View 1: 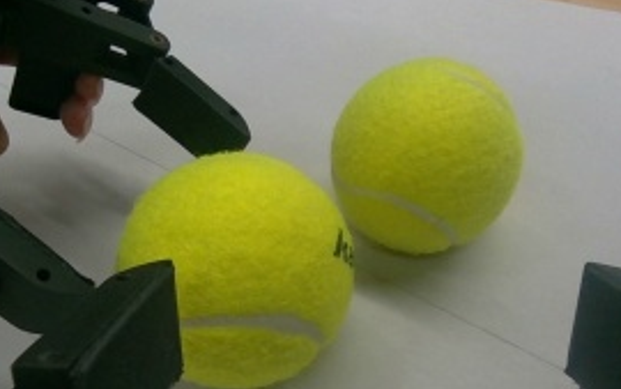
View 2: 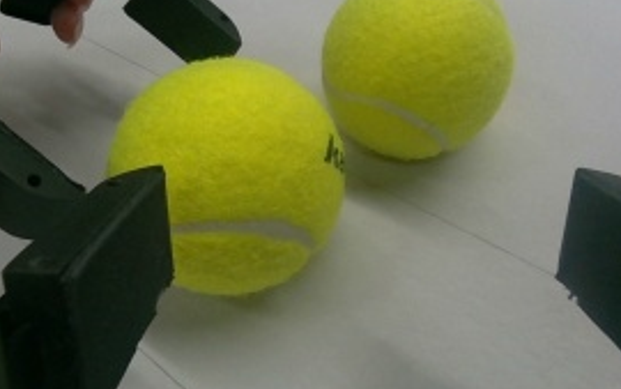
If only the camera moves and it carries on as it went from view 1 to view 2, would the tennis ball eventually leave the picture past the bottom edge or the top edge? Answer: The top edge
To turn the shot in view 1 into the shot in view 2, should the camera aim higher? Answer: No
